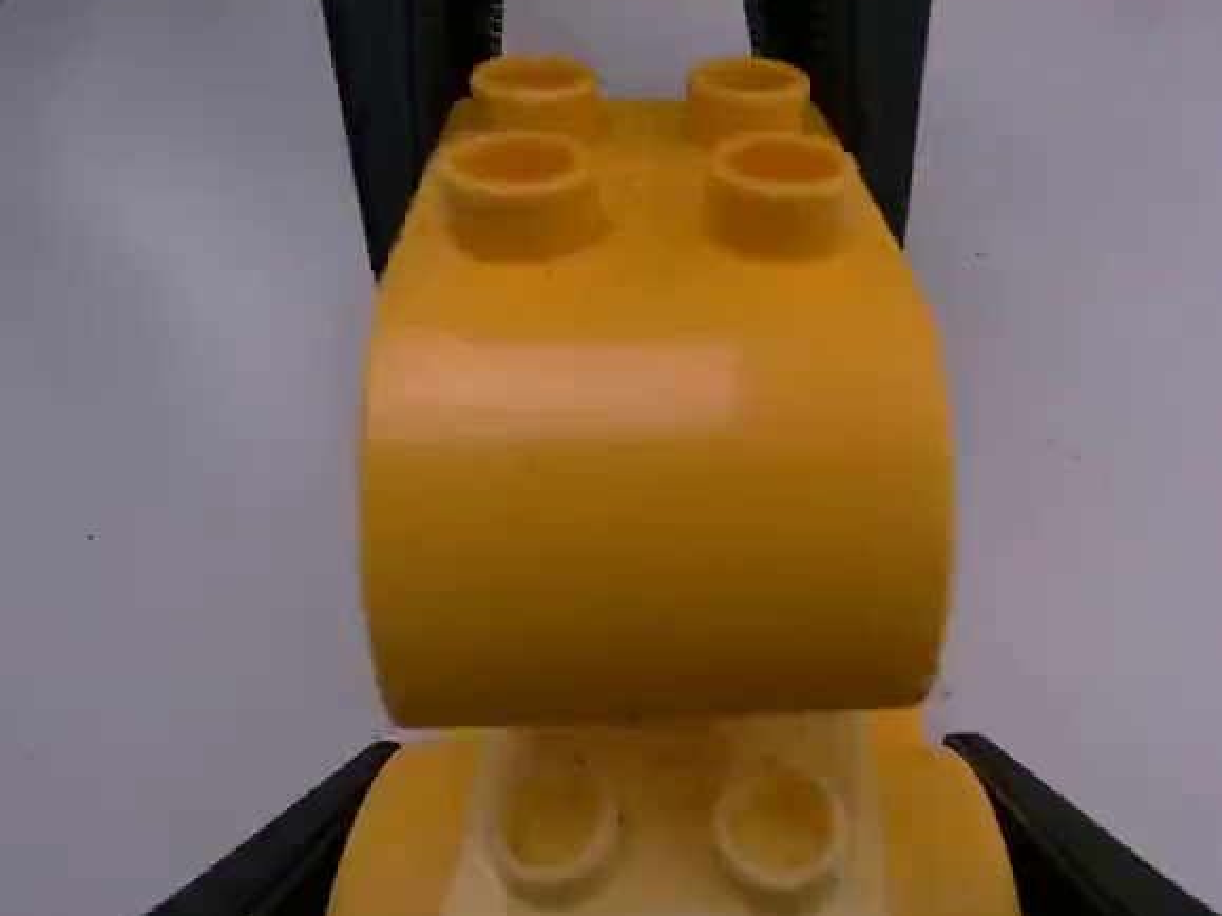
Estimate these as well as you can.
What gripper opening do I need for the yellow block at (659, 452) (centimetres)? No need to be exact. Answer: 3 centimetres
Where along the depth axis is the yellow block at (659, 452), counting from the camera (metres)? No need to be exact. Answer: 0.05 metres
